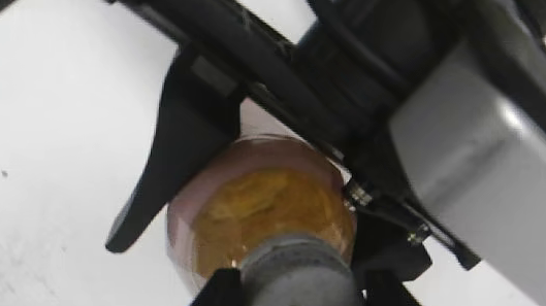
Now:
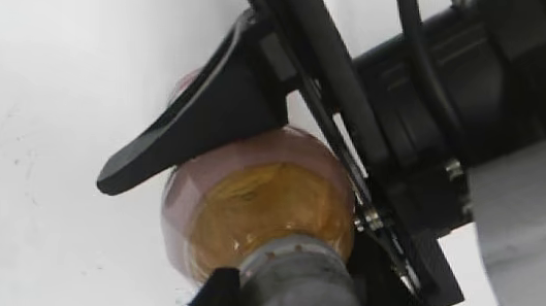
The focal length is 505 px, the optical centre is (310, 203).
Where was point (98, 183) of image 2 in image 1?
[107, 246]
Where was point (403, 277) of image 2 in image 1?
[425, 241]
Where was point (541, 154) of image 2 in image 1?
[442, 78]
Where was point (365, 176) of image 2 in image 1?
[342, 157]
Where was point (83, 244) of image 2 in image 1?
[147, 303]
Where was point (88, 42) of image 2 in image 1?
[85, 122]
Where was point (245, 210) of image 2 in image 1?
[229, 227]
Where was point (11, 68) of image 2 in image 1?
[30, 169]
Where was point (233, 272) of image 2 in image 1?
on the gripper
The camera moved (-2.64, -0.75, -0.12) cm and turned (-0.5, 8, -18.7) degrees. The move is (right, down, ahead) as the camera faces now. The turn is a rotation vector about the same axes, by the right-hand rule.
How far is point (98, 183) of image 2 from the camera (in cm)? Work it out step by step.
Same point in image 1: (107, 246)
Lens distortion: small
Corrected for the turn = (107, 246) rotated by (0.5, -8, 18.7) degrees = (18, 160)
Disparity in x = 18 - 98 = -80 px
Pixels from centre = 18 - 310 = -292 px
Depth = (focal length * move right - pixels from centre * move ahead) / disparity = (505 * (-2.64) - (-292) * (-0.12)) / (-80) = (-1333.2 - 35.04) / (-80) = -1368.24 / (-80) = 17.1 cm
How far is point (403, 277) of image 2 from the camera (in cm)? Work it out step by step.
Same point in image 1: (425, 241)
Lens distortion: small
Corrected for the turn = (425, 241) rotated by (0.5, -8, 18.7) degrees = (337, 259)
Disparity in x = 337 - 403 = -66 px
Pixels from centre = 337 - 310 = 27 px
Depth = (focal length * move right - pixels from centre * move ahead) / disparity = (505 * (-2.64) - 27 * (-0.12)) / (-66) = (-1333.2 - (-3.24)) / (-66) = -1329.96 / (-66) = 20.2 cm
